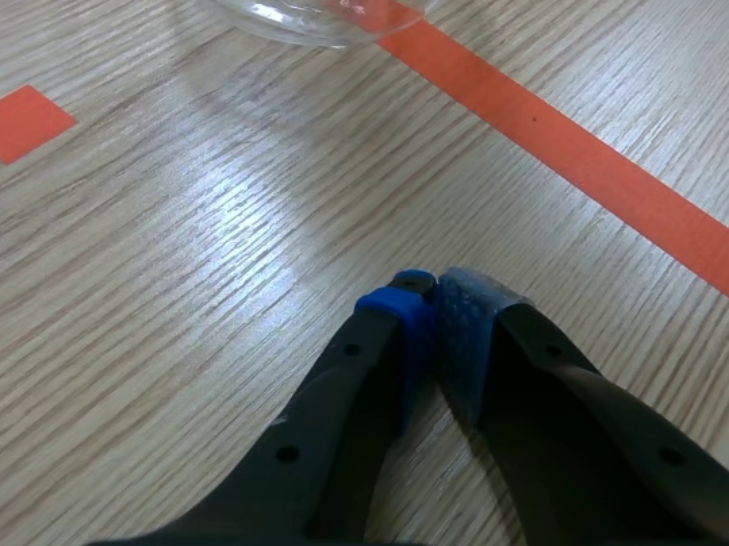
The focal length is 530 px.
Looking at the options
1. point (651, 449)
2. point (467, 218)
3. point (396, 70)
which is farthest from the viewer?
point (396, 70)

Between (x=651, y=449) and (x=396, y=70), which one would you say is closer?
(x=651, y=449)

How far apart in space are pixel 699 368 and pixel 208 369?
0.389 ft

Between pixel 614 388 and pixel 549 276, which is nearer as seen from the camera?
pixel 614 388

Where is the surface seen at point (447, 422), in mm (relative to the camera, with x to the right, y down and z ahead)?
(19, 34, 121)

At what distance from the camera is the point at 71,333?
0.123m

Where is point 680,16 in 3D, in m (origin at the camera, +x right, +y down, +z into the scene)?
(0.116, -0.095, 0.187)

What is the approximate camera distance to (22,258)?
129 mm

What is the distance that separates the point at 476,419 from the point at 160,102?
4.80 inches

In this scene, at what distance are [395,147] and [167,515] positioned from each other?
4.23 inches

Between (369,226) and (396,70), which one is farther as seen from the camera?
(396,70)

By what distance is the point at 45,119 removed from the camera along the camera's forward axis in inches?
5.89

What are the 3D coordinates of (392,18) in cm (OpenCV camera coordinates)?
(0.9, -8.3, 17.3)

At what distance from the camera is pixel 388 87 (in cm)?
16.3

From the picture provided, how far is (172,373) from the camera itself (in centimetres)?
12.0

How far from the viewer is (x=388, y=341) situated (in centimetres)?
9.6

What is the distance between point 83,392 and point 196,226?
1.82 inches

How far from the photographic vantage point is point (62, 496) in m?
0.107

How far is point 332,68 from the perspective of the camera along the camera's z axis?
0.536 feet

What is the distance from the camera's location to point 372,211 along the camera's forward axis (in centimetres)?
14.0

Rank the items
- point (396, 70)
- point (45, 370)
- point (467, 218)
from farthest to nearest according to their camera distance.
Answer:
point (396, 70) → point (467, 218) → point (45, 370)

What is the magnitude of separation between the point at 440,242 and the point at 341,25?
8.0cm

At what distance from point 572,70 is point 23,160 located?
164mm
